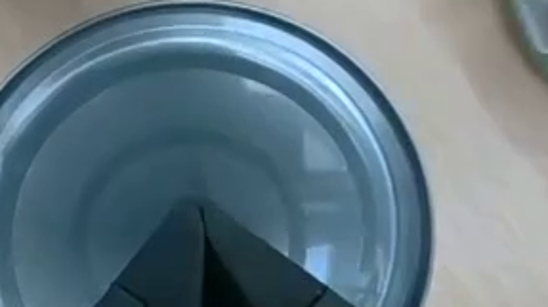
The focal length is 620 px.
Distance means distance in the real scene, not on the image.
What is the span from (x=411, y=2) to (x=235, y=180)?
52 millimetres

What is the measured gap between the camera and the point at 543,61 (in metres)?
0.139

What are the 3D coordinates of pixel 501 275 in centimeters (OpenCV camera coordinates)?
(5.0, 2.7, 15.4)

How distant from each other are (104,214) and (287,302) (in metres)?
0.066

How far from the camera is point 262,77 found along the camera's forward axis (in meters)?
0.125

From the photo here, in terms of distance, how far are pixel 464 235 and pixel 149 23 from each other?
8.5cm

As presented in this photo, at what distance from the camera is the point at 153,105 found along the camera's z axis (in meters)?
0.123

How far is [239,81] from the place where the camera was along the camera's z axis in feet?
0.411

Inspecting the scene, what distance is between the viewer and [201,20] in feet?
0.392

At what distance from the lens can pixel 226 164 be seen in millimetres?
129

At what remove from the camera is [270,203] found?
0.432 ft

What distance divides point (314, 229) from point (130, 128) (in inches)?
1.71

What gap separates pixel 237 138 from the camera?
128 millimetres

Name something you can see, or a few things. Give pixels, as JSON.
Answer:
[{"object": "silver-topped can", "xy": [186, 203]}]

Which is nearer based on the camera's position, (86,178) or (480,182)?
(86,178)

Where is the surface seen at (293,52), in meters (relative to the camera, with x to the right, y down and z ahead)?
(0.003, -0.020, 0.125)

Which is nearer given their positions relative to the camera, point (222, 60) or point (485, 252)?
point (222, 60)
